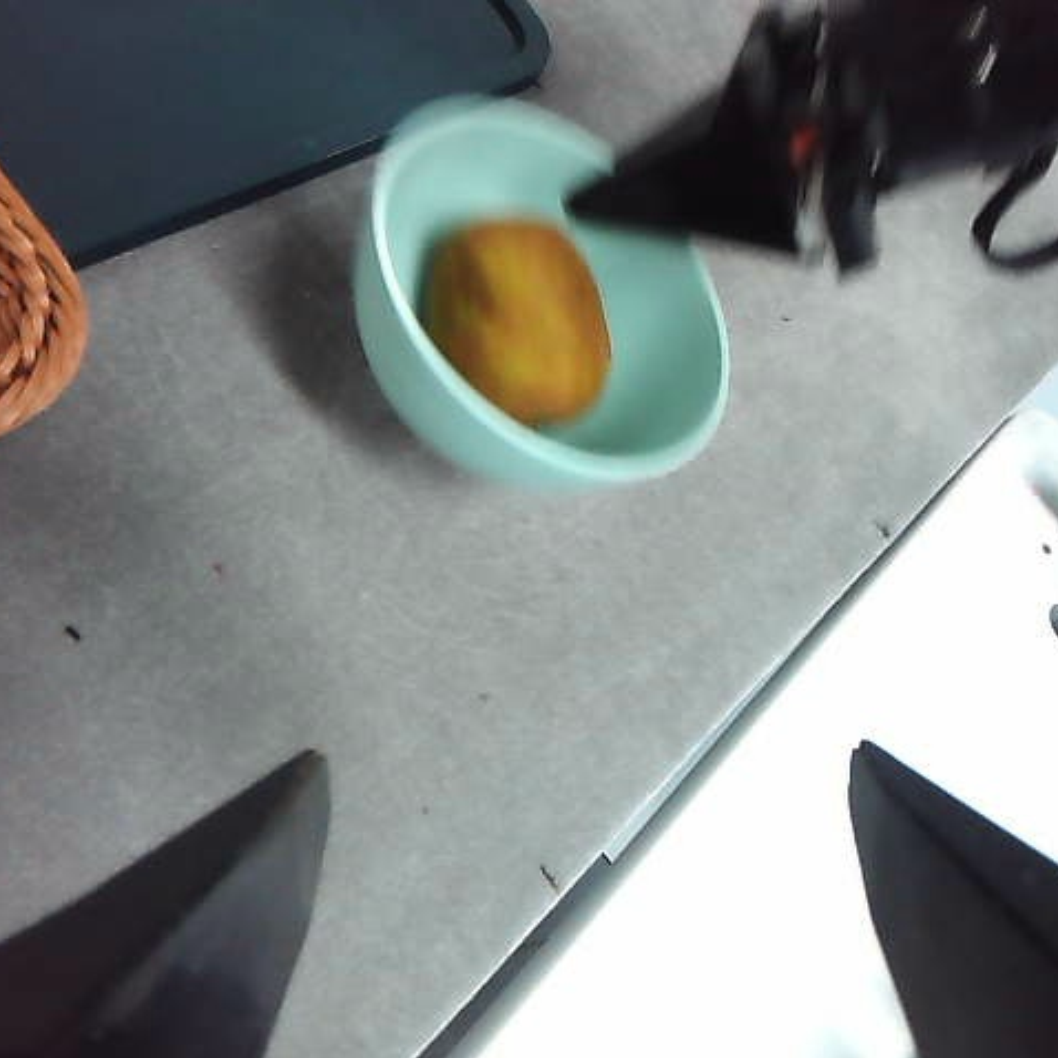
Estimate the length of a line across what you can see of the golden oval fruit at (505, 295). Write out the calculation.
True size ≈ 7.3 cm
Opposite edges: (457, 228), (587, 409)
Size in the image = √((587 − 457)² + (409 − 228)²) = 223 px
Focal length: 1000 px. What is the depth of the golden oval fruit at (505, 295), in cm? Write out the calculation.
Distance = focal length × true size ÷ size in the image = 1000 × 7.3 ÷ 223 = 32.7 cm
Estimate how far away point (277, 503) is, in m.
0.323
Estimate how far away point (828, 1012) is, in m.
0.350
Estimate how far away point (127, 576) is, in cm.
29.4
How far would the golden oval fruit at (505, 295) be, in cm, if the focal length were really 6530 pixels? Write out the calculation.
Distance = focal length × true size ÷ size in the image = 6530 × 7.3 ÷ 223 = 213.8 cm
